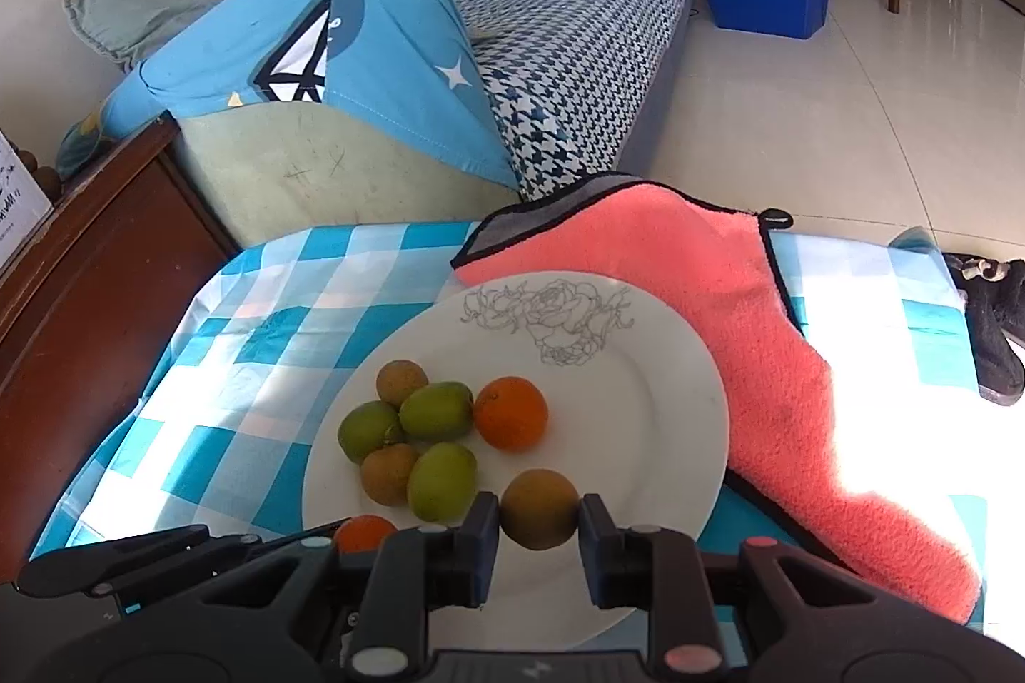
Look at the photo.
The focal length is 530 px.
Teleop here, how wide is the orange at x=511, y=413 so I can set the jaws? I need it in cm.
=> It's about 3.3 cm across.
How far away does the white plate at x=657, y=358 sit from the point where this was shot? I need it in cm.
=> Approximately 23.6 cm.
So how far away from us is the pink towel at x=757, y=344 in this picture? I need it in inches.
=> About 8.2 in from the camera.
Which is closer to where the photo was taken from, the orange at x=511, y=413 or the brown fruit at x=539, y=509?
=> That would be the brown fruit.
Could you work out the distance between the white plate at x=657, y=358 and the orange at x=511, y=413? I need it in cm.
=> About 7.0 cm.
